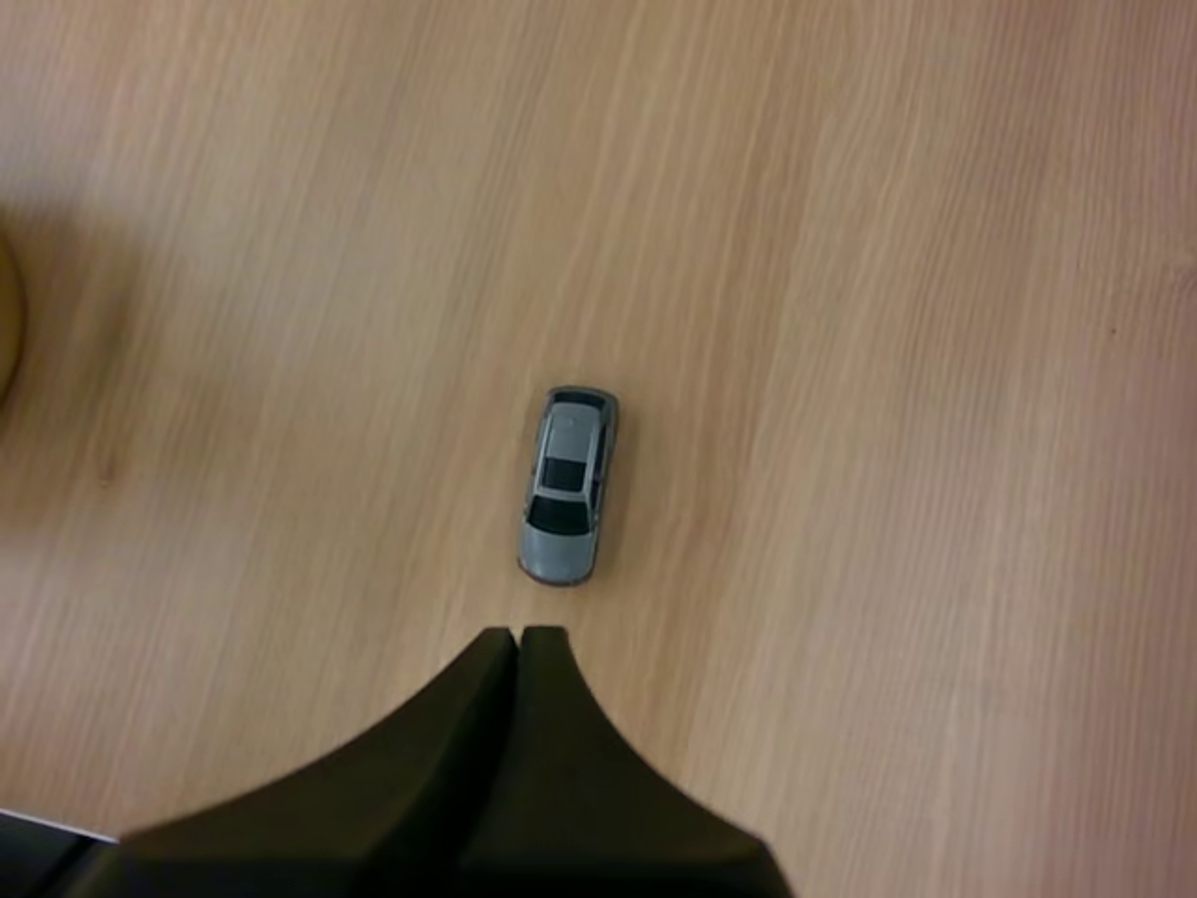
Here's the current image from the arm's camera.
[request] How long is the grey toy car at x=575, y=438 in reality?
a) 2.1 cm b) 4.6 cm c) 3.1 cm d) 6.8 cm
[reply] d
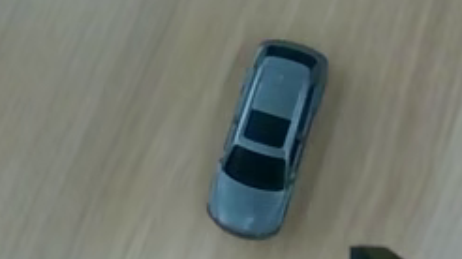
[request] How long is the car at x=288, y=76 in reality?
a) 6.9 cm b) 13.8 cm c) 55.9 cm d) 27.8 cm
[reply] a
